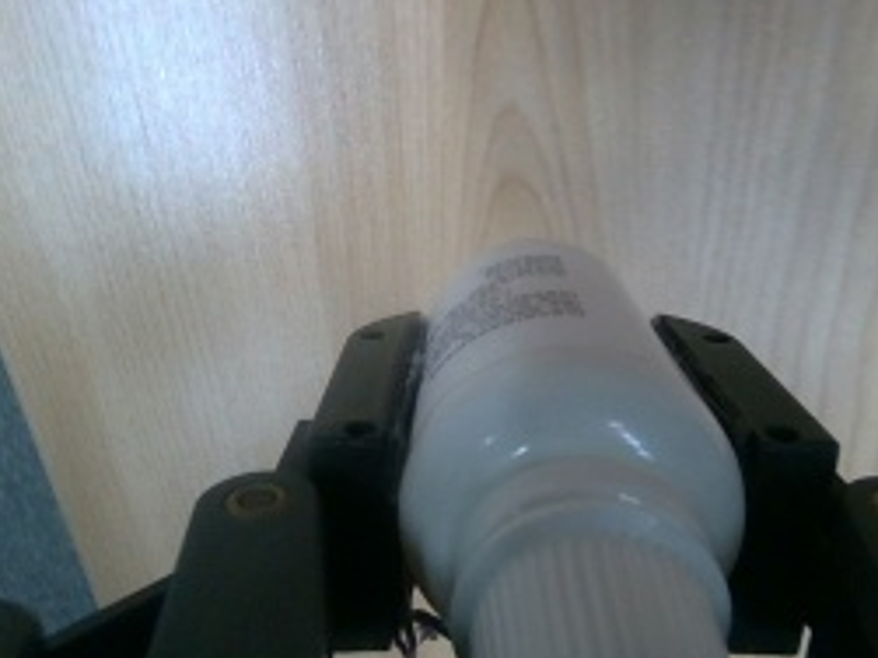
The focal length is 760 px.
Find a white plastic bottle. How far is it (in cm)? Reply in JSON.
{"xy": [571, 498], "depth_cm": 6.3}
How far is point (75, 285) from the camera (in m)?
0.176
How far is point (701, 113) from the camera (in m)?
0.169
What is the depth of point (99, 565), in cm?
21.4
